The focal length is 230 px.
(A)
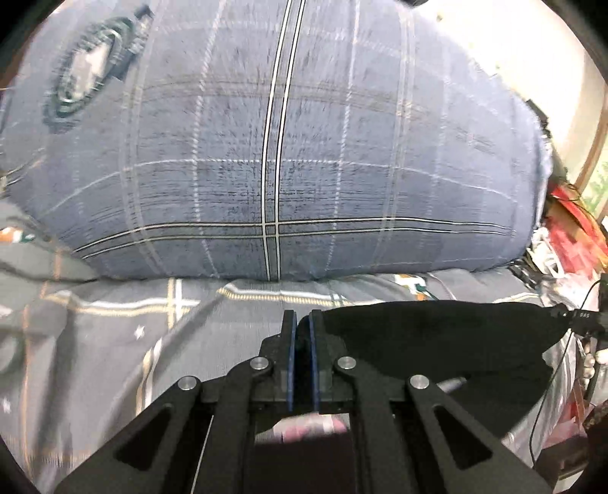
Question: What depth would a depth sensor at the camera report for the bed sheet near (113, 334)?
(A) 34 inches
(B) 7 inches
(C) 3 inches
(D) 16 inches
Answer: B

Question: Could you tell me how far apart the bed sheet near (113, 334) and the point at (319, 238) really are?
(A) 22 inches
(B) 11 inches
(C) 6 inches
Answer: B

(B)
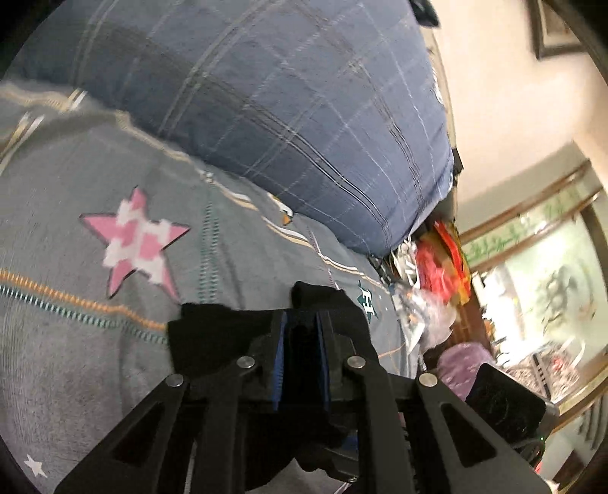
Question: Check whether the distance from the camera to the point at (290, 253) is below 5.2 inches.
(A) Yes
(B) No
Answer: B

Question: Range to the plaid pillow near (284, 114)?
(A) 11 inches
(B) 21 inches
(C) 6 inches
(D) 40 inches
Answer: A

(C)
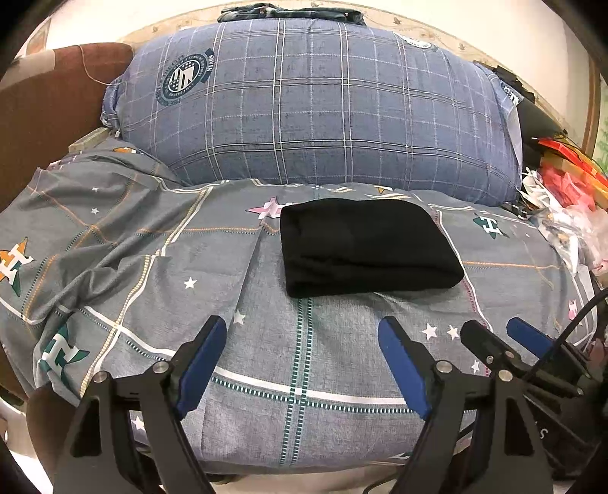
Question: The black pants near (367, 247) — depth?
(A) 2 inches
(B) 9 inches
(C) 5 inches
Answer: B

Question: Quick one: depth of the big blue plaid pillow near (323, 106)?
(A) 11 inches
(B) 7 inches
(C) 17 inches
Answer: C

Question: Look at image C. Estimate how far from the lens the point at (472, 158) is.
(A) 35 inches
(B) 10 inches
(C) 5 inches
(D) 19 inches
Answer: D

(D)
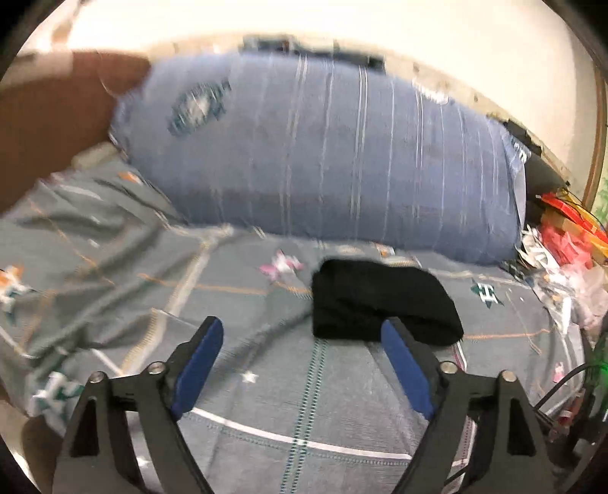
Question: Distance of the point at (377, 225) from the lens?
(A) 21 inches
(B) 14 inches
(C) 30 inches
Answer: A

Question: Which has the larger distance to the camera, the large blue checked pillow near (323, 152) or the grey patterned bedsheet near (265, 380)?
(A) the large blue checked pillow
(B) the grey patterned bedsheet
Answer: A

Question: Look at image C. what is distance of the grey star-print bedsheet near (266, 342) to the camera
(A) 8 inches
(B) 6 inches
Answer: A

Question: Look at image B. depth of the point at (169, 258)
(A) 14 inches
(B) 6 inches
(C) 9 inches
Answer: B

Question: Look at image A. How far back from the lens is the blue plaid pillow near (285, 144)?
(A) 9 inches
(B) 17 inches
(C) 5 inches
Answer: A

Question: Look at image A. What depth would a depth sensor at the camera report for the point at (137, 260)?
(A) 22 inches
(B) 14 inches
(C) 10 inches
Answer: C

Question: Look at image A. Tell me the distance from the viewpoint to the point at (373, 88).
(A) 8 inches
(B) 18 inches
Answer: A

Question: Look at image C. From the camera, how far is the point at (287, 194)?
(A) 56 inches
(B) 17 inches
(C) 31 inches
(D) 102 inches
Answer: B

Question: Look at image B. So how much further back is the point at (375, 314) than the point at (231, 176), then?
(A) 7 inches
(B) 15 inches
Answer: A

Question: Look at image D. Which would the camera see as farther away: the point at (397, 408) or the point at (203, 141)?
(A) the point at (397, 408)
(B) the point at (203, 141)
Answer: B

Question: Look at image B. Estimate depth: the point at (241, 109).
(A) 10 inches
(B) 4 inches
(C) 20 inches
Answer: A

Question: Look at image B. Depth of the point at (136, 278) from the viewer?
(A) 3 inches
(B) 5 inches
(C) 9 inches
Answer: B

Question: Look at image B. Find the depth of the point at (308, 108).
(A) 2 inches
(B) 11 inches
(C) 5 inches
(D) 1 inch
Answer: B

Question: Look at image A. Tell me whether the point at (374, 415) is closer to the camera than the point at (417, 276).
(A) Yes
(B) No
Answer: A

